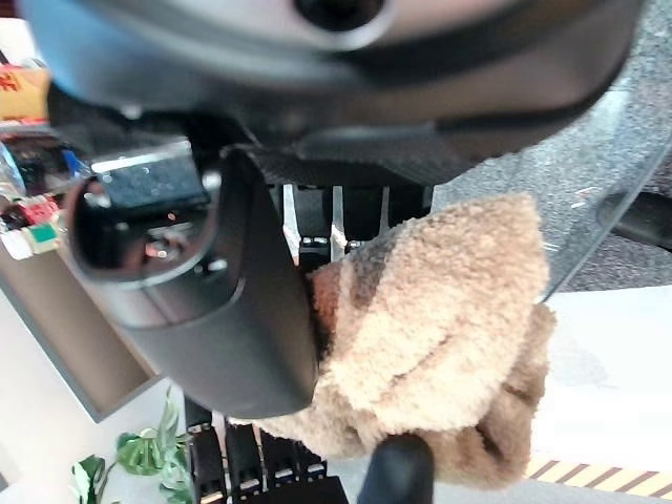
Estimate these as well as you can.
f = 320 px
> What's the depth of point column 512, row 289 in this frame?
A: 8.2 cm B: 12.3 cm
A: 8.2 cm
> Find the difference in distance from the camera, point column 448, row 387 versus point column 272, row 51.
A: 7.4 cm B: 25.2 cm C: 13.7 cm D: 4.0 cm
D: 4.0 cm
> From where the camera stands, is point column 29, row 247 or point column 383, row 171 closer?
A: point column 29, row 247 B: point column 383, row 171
B: point column 383, row 171
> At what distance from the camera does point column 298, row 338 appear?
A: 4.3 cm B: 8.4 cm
B: 8.4 cm
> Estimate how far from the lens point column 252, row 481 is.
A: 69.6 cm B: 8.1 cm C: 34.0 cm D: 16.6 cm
D: 16.6 cm
